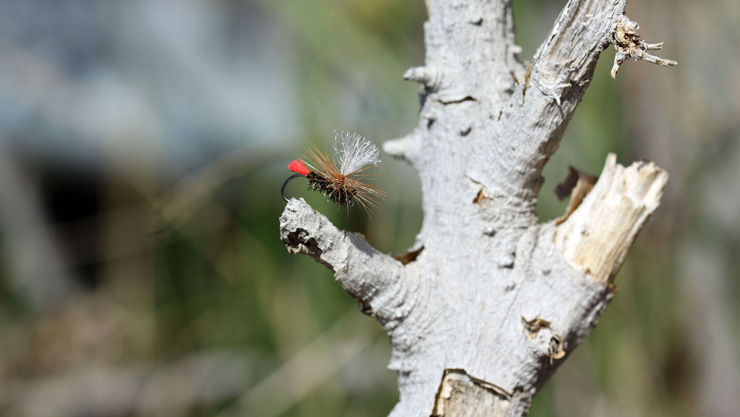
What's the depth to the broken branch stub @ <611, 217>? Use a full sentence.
The camera sees the broken branch stub @ <611, 217> at a depth of 9.9 cm.
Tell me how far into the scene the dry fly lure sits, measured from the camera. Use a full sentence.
The camera sees the dry fly lure at a depth of 9.2 cm.
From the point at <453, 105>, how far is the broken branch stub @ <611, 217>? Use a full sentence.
The point at <453, 105> and the broken branch stub @ <611, 217> are 3.0 cm apart.
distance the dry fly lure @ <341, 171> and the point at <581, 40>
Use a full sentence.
Between the dry fly lure @ <341, 171> and the point at <581, 40>, the distance is 3.7 cm.
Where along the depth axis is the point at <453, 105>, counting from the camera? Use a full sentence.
The distance from the camera to the point at <453, 105> is 10.2 cm.
